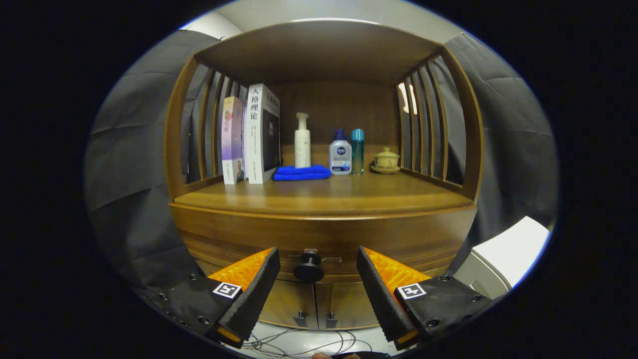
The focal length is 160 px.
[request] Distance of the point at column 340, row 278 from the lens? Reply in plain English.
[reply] Approximately 207 millimetres.
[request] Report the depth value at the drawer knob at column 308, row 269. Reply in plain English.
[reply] Roughly 166 millimetres.
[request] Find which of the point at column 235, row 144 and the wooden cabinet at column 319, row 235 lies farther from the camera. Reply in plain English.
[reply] The point at column 235, row 144, I'd say.
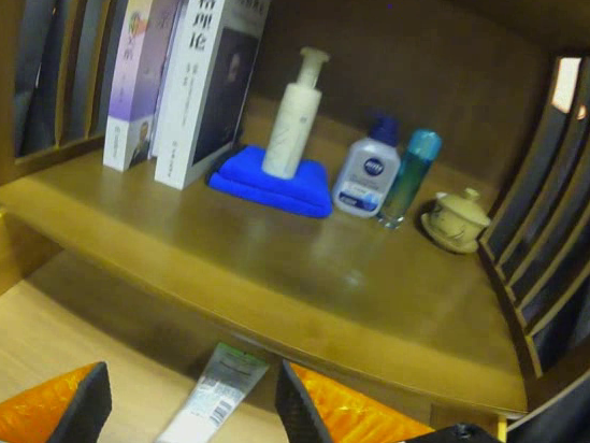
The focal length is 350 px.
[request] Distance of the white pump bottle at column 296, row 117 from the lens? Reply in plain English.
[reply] Approximately 381 millimetres.
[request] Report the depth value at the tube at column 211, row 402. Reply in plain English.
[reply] Roughly 240 millimetres.
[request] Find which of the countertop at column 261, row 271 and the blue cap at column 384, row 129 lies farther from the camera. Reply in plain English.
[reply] The blue cap, I'd say.
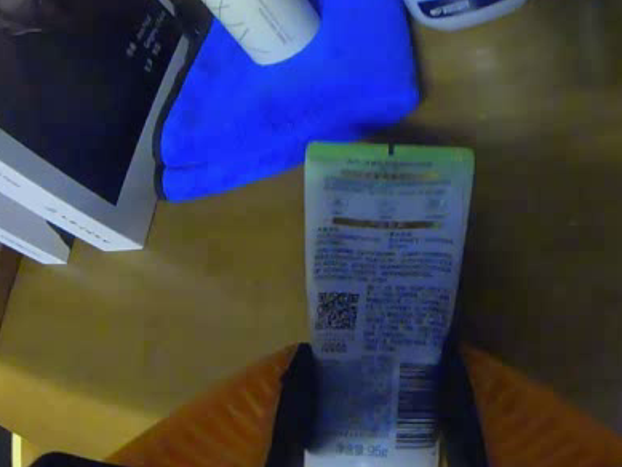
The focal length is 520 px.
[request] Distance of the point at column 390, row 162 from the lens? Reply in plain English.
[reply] Approximately 118 millimetres.
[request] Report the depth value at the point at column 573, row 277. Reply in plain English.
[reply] Roughly 147 millimetres.
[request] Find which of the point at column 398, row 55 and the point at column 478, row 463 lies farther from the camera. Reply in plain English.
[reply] The point at column 398, row 55, I'd say.
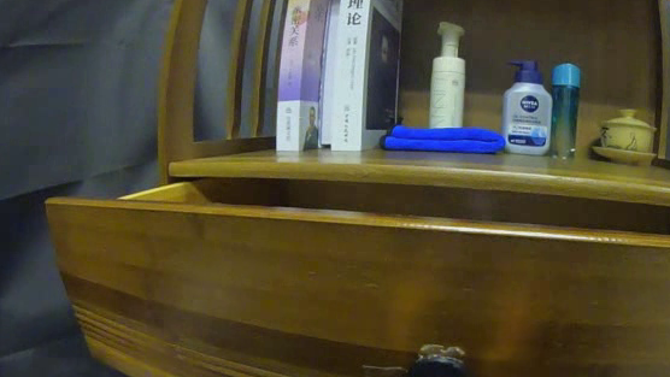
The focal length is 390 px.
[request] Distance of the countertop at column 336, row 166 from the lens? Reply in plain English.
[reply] Approximately 272 millimetres.
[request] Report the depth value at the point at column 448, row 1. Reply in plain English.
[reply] Roughly 548 millimetres.
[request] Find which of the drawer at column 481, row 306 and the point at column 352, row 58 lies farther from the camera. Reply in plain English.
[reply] The point at column 352, row 58, I'd say.
